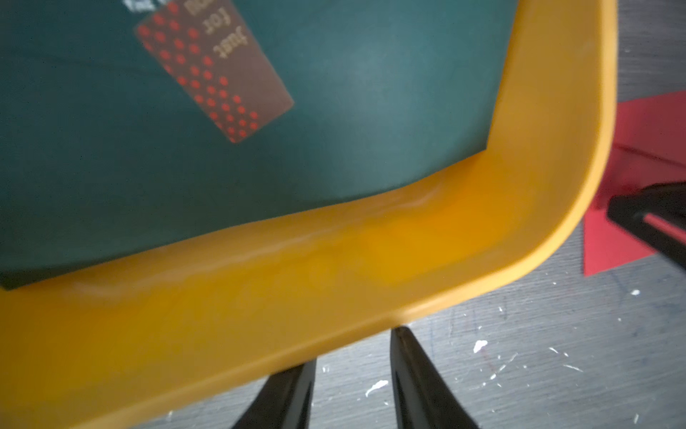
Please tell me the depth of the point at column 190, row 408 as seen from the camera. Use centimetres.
13.3 centimetres
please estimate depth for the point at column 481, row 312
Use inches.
6.3 inches
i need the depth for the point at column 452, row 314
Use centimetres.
15.6 centimetres
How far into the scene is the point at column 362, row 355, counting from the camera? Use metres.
0.148 metres
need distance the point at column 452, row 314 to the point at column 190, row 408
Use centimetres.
16.2 centimetres
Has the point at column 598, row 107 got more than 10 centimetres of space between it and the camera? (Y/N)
N
